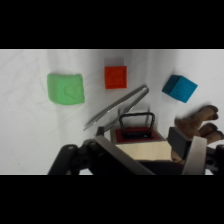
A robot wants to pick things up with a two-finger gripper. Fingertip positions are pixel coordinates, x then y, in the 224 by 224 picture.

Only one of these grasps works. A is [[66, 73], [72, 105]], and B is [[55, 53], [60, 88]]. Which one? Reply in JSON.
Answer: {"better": "A", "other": "finger_hits_object"}

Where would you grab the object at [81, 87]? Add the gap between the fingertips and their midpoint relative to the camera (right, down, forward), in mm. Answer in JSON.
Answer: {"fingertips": [[65, 73], [68, 105]], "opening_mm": 90, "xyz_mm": [-128, -66, 341]}

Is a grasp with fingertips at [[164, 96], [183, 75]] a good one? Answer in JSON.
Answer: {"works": true}

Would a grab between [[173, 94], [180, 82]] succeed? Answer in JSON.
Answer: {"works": false, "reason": "too_narrow"}

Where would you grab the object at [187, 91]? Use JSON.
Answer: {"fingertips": [[170, 101], [184, 75]]}

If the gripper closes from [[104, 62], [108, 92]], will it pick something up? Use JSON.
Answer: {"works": true}

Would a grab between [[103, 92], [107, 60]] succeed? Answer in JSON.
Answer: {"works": true}

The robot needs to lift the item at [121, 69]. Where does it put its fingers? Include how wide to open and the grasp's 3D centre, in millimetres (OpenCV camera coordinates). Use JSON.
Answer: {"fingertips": [[101, 78], [128, 77]], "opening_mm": 78, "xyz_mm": [7, -100, 337]}

